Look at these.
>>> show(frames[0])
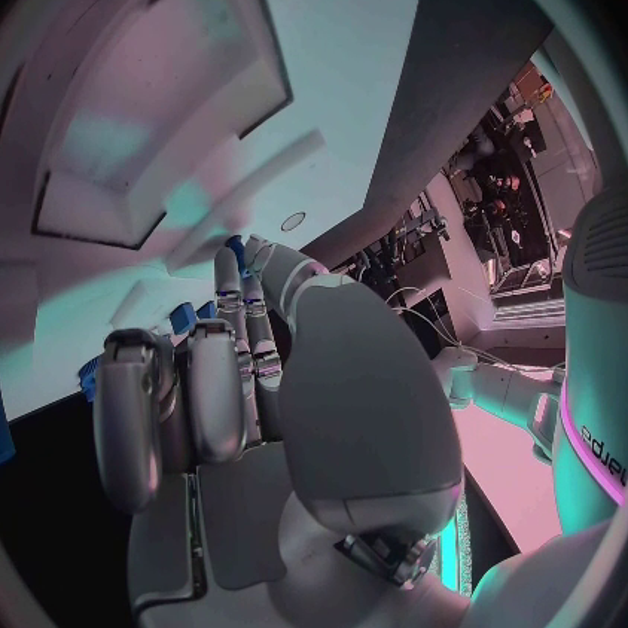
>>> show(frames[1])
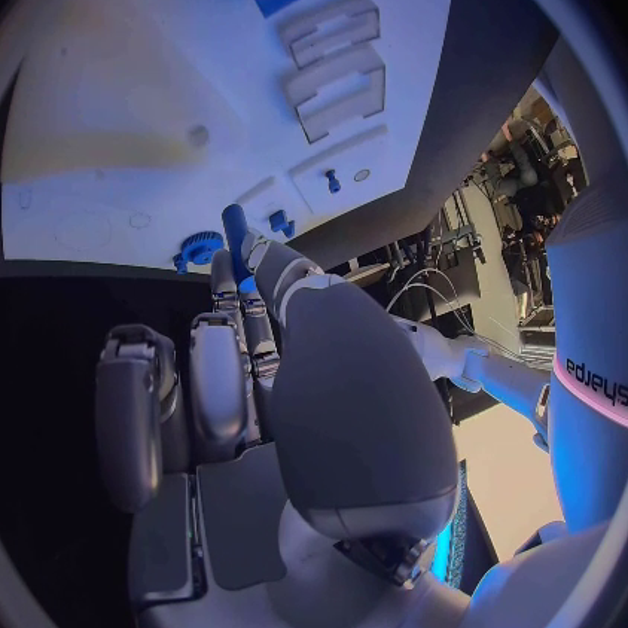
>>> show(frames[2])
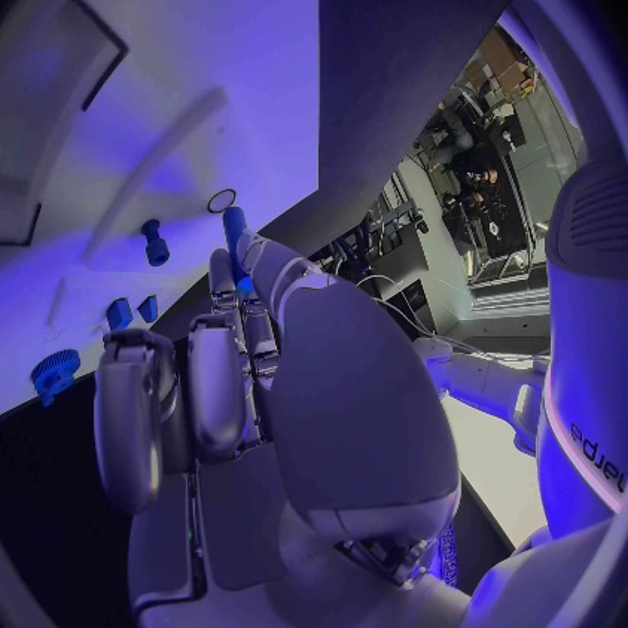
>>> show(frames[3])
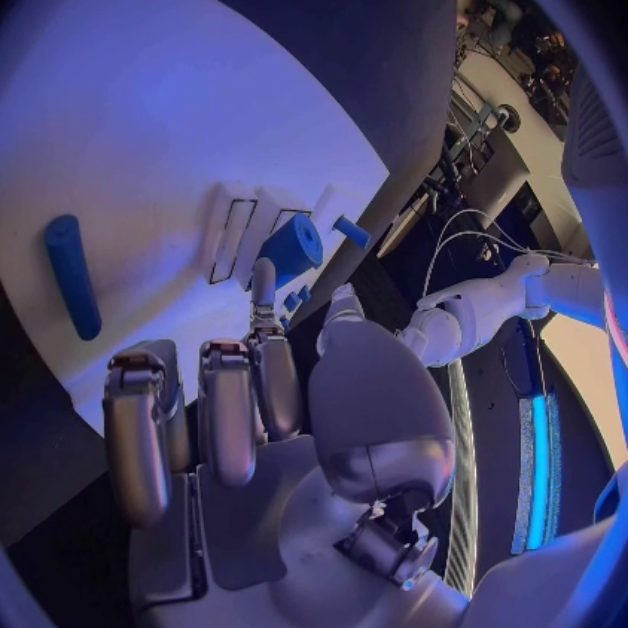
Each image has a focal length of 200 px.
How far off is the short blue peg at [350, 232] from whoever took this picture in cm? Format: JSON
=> {"estimate_cm": 23.4}
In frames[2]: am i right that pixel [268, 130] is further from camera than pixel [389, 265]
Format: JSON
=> {"estimate": false}
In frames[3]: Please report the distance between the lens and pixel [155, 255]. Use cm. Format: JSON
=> {"estimate_cm": 8.6}
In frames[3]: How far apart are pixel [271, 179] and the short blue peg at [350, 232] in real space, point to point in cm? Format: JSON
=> {"estimate_cm": 13.5}
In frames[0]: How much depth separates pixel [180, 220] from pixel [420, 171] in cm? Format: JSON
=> {"estimate_cm": 15.3}
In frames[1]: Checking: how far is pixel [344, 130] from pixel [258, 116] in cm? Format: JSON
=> {"estimate_cm": 8.5}
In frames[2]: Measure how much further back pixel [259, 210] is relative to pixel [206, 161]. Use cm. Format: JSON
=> {"estimate_cm": 9.7}
